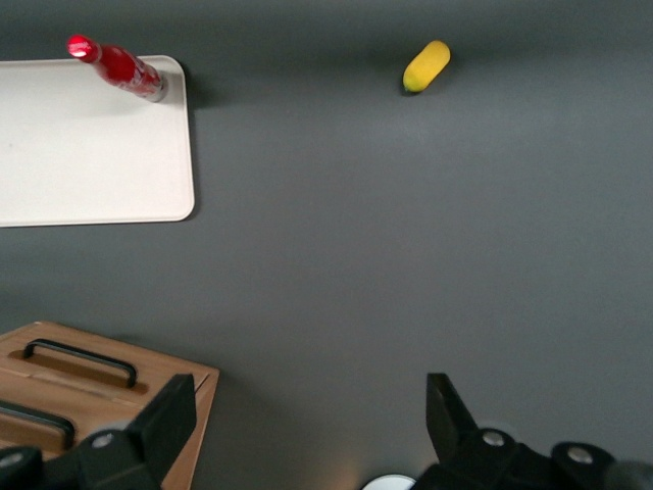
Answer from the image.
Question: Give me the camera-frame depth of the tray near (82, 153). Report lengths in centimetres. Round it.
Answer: 65 cm

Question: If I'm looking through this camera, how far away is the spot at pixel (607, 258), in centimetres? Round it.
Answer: 67 cm

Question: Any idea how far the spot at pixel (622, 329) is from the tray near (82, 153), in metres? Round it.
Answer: 0.98 m

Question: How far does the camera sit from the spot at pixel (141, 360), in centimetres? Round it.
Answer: 65 cm

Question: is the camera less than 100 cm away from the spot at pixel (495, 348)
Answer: yep

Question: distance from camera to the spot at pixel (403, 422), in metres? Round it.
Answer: 0.72 m

